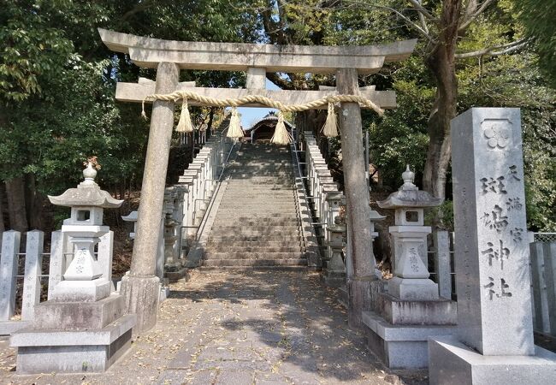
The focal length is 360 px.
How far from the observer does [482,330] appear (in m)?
2.74

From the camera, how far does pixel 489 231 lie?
2.86m

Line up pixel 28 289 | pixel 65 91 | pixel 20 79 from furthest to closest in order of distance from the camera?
1. pixel 65 91
2. pixel 20 79
3. pixel 28 289

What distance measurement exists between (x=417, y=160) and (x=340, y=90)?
724 cm

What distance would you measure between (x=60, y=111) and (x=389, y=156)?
918 cm

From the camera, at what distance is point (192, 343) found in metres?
4.21

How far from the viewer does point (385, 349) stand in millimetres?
3662

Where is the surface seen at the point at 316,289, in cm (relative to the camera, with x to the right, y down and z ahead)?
(76, 188, 691)

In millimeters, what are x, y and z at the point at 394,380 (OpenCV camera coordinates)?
(1109, 1783, 3383)

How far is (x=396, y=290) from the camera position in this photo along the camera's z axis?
12.8 feet

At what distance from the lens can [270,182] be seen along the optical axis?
1352cm

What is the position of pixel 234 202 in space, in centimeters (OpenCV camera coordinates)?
(-144, 33, 1191)

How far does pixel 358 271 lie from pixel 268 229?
18.1ft

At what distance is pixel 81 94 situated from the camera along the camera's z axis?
7500 mm

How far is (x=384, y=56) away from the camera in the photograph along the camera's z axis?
16.9ft

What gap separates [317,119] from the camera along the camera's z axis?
16.5 m

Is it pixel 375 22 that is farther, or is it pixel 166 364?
pixel 375 22

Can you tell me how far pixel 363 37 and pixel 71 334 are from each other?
8635 mm

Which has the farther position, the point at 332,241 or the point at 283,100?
the point at 332,241

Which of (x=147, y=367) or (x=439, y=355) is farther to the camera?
(x=147, y=367)

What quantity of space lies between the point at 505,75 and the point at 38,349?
430 inches

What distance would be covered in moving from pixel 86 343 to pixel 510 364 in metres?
3.61

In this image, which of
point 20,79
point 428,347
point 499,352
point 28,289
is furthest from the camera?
point 20,79
